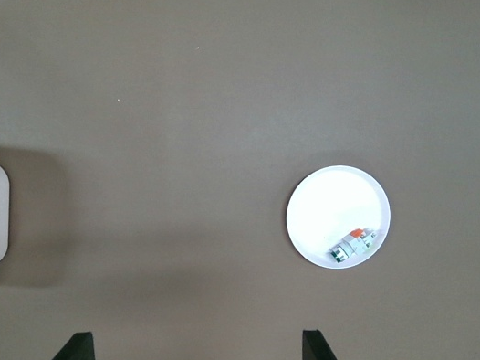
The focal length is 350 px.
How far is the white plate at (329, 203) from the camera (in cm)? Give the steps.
Physical size: about 18.4 cm
Edges: (338, 165), (338, 269)
Size in pixels = 269 - 165 = 104 px
Depth = focal length * physical size / size in pixels = 350 * 18.4 / 104 = 61.9 cm
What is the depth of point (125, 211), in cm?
65.0
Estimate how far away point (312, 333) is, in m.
0.14
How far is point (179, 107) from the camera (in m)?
0.63
